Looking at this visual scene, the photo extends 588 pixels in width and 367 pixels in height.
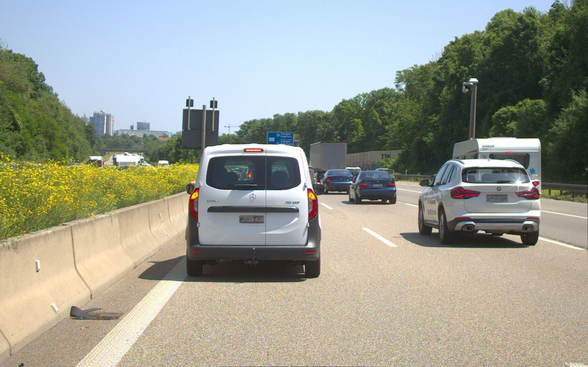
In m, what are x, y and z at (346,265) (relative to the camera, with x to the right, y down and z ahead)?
(0.84, 1.29, 16.04)

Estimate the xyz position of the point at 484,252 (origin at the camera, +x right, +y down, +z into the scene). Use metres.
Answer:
(3.40, 1.27, 18.58)

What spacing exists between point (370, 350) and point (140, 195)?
8.96 m

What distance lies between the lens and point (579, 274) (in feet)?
48.8

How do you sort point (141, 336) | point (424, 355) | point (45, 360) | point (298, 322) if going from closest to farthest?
point (45, 360) < point (424, 355) < point (141, 336) < point (298, 322)

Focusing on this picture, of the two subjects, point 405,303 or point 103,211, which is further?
point 103,211

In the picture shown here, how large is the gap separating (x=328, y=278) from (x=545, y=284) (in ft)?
9.20

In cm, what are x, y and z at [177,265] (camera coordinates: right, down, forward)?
(-172, 128, 1568)

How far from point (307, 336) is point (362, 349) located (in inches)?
29.0

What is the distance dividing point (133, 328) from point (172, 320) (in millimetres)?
589

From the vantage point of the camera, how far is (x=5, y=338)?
26.1 feet

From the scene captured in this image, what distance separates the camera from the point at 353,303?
1159cm

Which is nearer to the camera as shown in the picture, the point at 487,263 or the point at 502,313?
the point at 502,313

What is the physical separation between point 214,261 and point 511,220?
26.0 feet

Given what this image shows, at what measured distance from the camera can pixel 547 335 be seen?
31.3 ft

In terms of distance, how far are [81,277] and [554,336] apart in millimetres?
4988

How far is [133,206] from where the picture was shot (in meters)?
16.8

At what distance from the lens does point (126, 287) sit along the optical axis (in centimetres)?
1296

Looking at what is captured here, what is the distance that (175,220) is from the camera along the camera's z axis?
21338 millimetres

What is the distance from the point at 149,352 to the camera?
847 centimetres

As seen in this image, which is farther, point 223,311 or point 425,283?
point 425,283

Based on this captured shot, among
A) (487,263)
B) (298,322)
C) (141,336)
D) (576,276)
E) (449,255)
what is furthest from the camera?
(449,255)

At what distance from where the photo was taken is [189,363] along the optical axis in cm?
802
